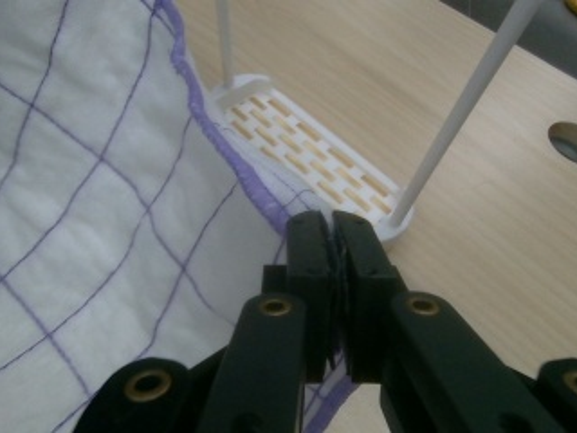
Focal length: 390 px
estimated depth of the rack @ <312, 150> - 28 cm.
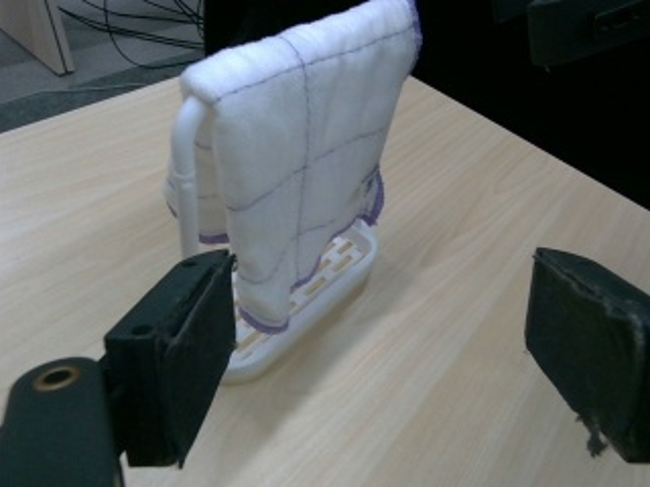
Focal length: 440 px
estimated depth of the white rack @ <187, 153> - 15 cm.
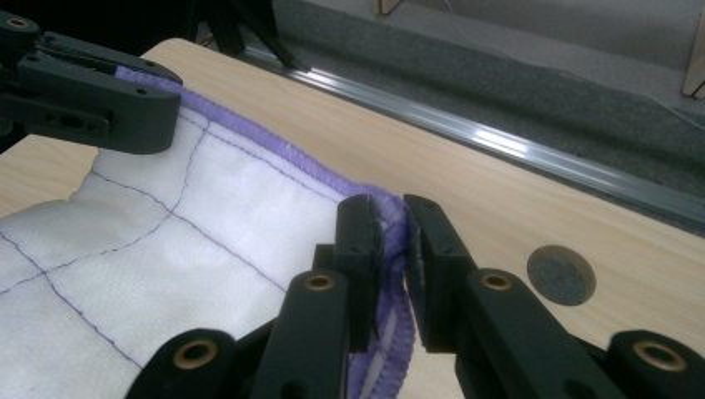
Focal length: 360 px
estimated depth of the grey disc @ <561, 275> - 28 cm.
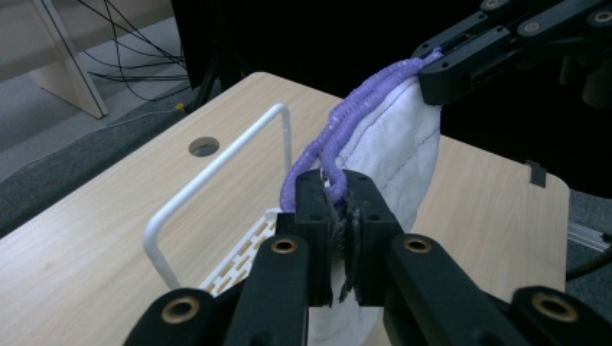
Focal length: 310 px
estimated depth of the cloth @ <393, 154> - 15 cm.
